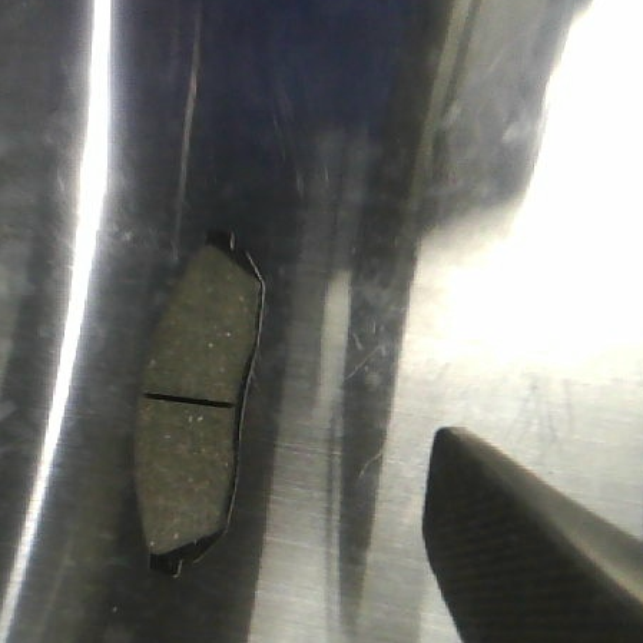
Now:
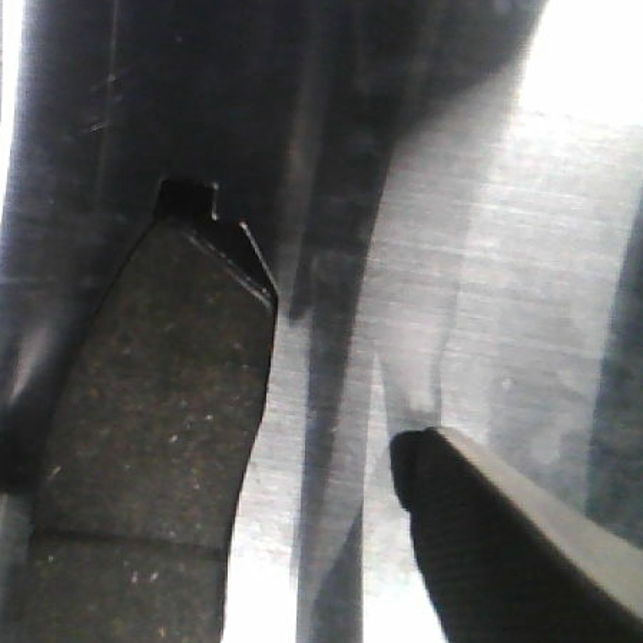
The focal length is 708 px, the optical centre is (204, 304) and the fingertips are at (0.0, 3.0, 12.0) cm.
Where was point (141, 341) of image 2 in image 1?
[196, 297]
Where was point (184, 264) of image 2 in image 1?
[216, 261]
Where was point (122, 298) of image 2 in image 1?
[186, 278]
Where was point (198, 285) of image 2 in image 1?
[223, 270]
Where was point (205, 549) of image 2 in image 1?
[227, 403]
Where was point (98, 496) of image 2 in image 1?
[173, 375]
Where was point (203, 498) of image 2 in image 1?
[225, 375]
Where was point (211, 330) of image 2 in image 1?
[229, 291]
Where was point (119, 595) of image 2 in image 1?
[182, 429]
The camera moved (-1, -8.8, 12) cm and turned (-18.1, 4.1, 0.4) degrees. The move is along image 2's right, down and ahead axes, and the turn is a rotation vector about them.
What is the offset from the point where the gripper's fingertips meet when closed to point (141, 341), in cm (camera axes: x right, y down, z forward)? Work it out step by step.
Same point in image 1: (196, 297)
Lens distortion: small
Without the rotation = (196, 297) rotated by (18.1, -4.1, -0.4) degrees = (142, 65)
Shift in y = 65 - 341 = -276 px
Pixels from centre = 65 - 304 = -239 px
Depth = (focal length × move down - pixels from centre × move ahead) / shift = (708 × (-8.8) - (-239) × 12) / (-276) = (-6230.4 - (-2868)) / (-276) = -3362.4 / (-276) = 12.2 cm
Right of the camera = (x - centre x) × depth / focal length = (141 - 204) × 12.2 / 708 = -1.1 cm
Down from the camera = (y - centre y) × depth / focal length = (341 - 304) × 12.2 / 708 = 0.6 cm
Offset = (right, down, depth) - fingertips = (-1.1, 0.6, 12.2) - (0.0, 3.0, 12.0) = (-1.1, -2.4, 0.2) cm
Between the fingers? no
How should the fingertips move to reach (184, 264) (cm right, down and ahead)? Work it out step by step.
Same point in image 1: (216, 261)
Lens distortion: small
Without the rotation = (216, 261) rotated by (18.1, -4.1, -0.4) degrees = (163, 24)
Shift in y = 24 - 264 = -240 px
Pixels from centre = 24 - 304 = -280 px
Depth = (focal length × move down - pixels from centre × move ahead) / shift = (708 × (-8.8) - (-280) × 12) / (-240) = (-6230.4 - (-3360)) / (-240) = -2870.4 / (-240) = 12.0 cm
Right of the camera = (x - centre x) × depth / focal length = (184 - 204) × 12.0 / 708 = -0.3 cm
Down from the camera = (y - centre y) × depth / focal length = (264 - 304) × 12.0 / 708 = -0.7 cm
Offset = (right, down, depth) - fingertips = (-0.3, -0.7, 12.0) - (0.0, 3.0, 12.0) = (-0.3, -3.7, 0.0) cm
Between the fingers? no
